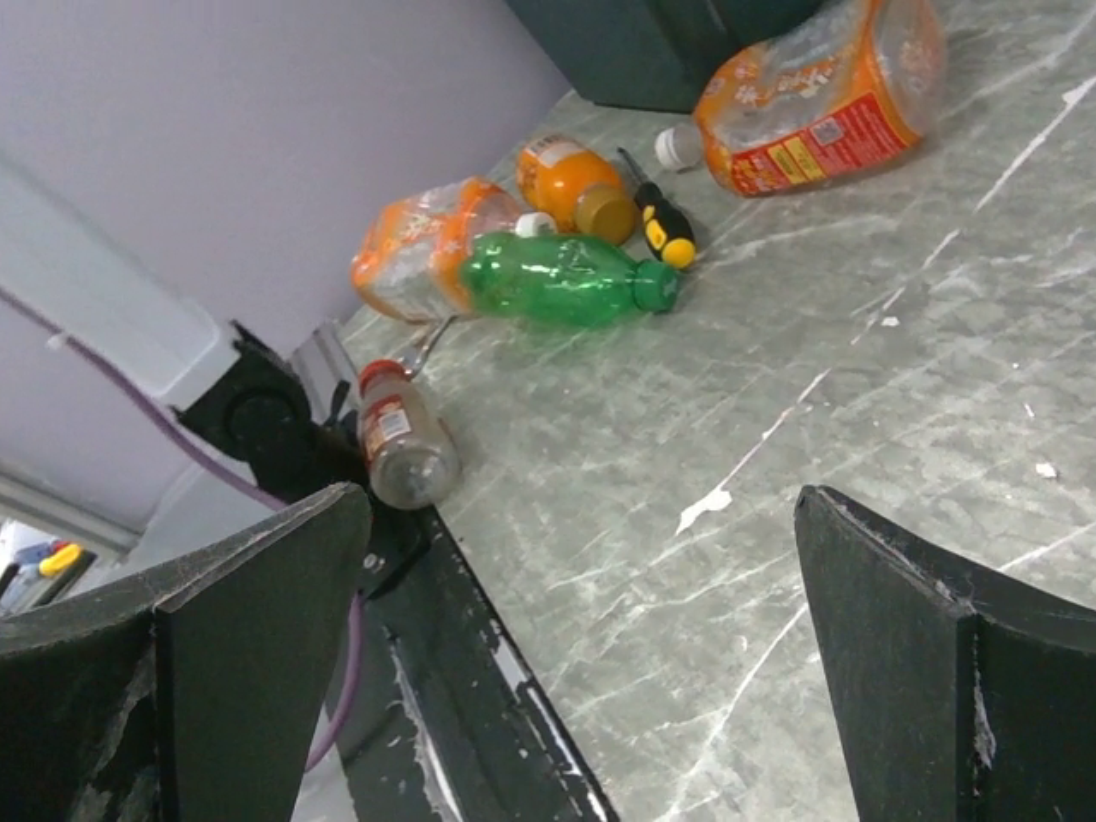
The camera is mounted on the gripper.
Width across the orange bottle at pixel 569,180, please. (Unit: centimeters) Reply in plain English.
The orange bottle at pixel 569,180 is roughly 5.6 centimeters across.
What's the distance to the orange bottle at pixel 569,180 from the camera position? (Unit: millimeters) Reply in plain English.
The distance from the camera to the orange bottle at pixel 569,180 is 546 millimeters.
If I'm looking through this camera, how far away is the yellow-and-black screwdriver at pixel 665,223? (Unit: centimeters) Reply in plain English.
From the lens, the yellow-and-black screwdriver at pixel 665,223 is about 48.9 centimeters away.
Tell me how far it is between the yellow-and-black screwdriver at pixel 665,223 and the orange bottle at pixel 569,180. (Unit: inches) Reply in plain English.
The yellow-and-black screwdriver at pixel 665,223 and the orange bottle at pixel 569,180 sit about 3.9 inches from each other.
